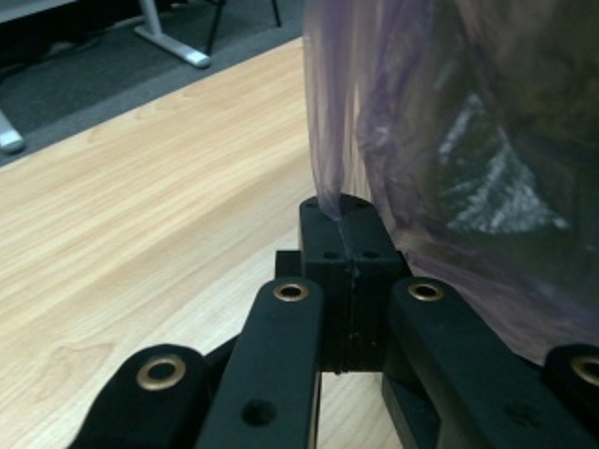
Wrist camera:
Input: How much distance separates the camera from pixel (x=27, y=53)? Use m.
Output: 1.669 m.
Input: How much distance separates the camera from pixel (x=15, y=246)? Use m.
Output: 0.242 m.
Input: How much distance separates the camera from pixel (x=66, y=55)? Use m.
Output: 1.771 m.
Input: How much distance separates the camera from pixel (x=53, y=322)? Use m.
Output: 0.209 m.
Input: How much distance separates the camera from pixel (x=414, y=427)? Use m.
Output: 0.070 m.
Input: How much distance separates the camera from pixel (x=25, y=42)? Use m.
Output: 1.648 m.
